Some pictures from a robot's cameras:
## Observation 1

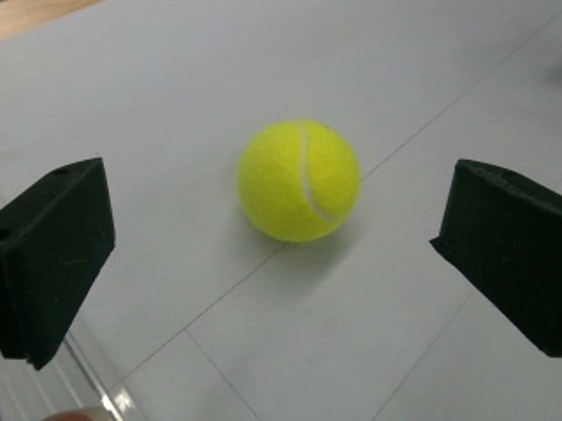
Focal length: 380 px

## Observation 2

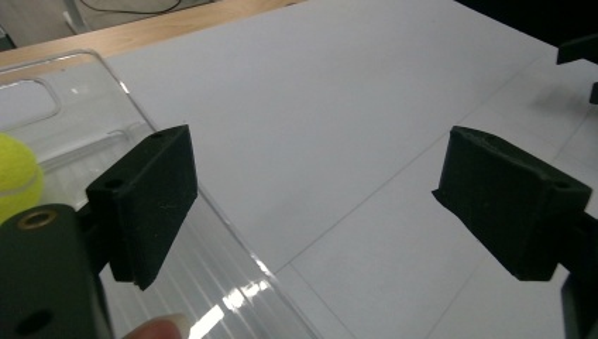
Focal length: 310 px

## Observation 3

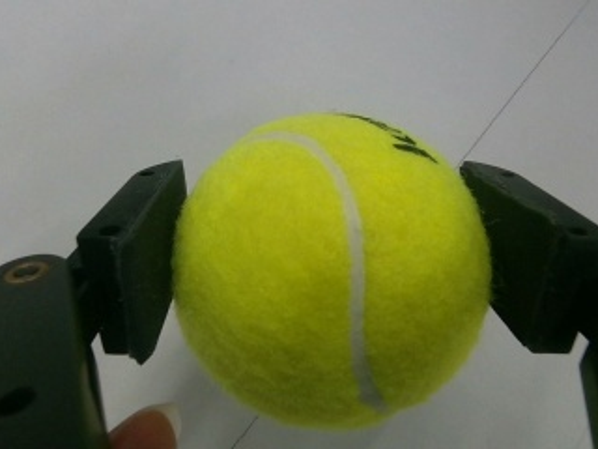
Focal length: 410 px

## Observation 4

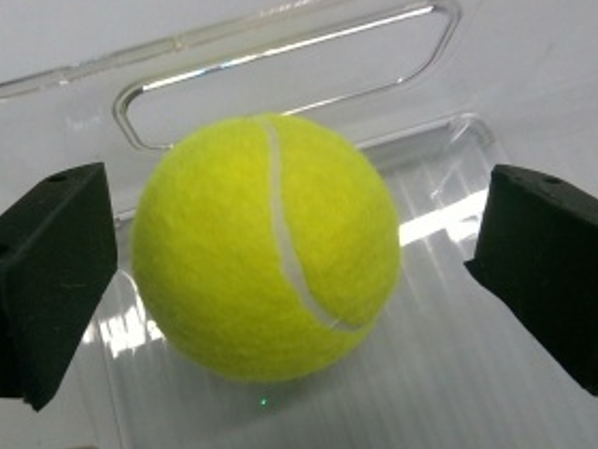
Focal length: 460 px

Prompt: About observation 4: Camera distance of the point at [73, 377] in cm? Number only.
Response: 14.2

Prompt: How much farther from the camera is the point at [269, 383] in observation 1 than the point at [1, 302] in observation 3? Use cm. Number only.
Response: 11.3

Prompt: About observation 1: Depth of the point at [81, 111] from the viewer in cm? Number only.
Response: 26.3

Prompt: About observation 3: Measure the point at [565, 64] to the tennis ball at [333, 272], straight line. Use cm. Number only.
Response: 18.5

